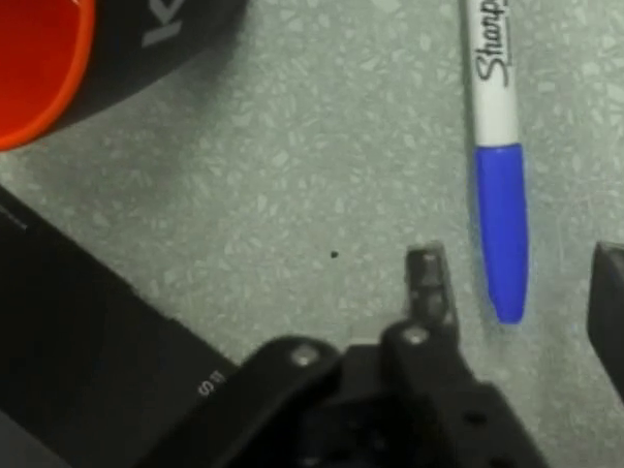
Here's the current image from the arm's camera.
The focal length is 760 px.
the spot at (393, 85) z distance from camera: 0.223 metres.
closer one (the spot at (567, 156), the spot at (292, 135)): The spot at (567, 156).
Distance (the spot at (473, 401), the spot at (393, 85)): 0.140 metres.
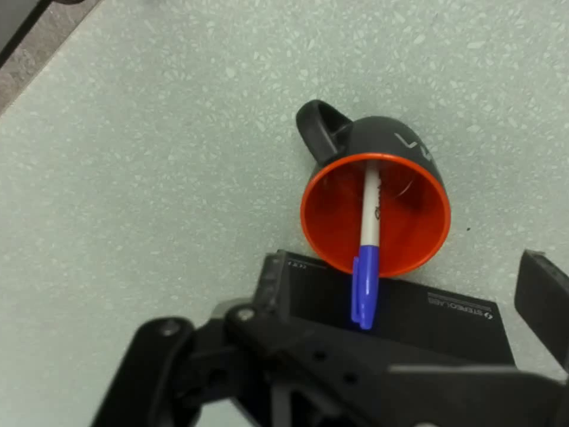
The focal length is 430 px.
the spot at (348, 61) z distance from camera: 0.292 metres.
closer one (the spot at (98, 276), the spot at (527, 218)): The spot at (527, 218).
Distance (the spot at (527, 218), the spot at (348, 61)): 0.181 metres.
